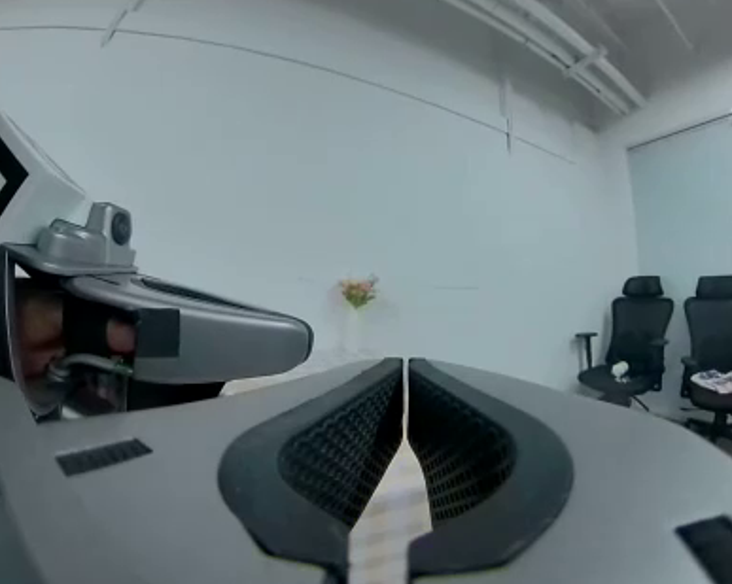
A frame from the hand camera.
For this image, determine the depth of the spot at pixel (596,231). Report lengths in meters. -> 1.821 m or so.
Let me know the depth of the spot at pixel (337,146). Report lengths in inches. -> It's 46.3 in away.
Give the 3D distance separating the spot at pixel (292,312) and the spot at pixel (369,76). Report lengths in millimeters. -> Somewhere around 1188 mm.
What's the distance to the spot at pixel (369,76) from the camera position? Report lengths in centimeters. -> 117.3 cm or so.
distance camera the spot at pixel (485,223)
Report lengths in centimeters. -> That's 145.7 cm.
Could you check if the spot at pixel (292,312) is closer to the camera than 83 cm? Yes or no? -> No.
